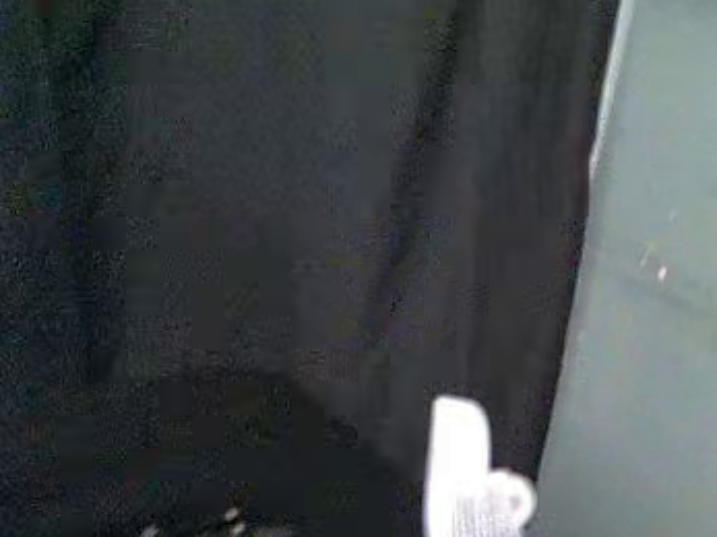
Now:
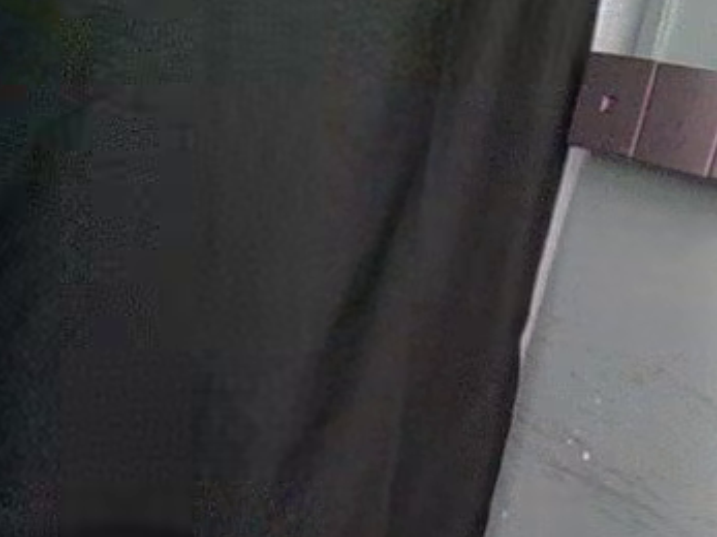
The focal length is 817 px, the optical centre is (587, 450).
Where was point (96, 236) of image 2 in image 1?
[170, 75]
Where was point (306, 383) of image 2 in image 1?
[382, 217]
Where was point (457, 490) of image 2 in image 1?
[535, 316]
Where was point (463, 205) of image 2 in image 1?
[525, 16]
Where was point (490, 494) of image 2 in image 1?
[566, 319]
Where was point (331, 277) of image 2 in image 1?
[399, 104]
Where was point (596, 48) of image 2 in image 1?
out of view
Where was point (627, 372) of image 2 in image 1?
[701, 184]
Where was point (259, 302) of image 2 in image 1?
[331, 136]
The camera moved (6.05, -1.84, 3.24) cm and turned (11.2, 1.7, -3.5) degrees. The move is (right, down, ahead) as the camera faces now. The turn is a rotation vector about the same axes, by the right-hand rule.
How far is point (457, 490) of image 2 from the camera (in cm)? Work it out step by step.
In image 1: (535, 316)
Lens distortion: small
Without the rotation = (535, 316) rotated by (-11.2, -1.7, 3.5) degrees = (515, 473)
Shift in x = 515 − 457 = 58 px
Pixels from centre = 515 − 587 = -72 px
Depth = (focal length × move right − pixels from centre × move ahead) ÷ shift = (817 × 6.05 − (-72) × 3.24) ÷ 58 = (4942.85 − (-233.28)) ÷ 58 = 5176.13 ÷ 58 = 89.2 cm
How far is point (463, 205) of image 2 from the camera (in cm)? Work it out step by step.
In image 1: (525, 16)
Lens distortion: small
Without the rotation = (525, 16) rotated by (-11.2, -1.7, 3.5) degrees = (526, 200)
Shift in x = 526 − 463 = 63 px
Pixels from centre = 526 − 587 = -61 px
Depth = (focal length × move right − pixels from centre × move ahead) ÷ shift = (817 × 6.05 − (-61) × 3.24) ÷ 63 = (4942.85 − (-197.64)) ÷ 63 = 5140.49 ÷ 63 = 81.6 cm
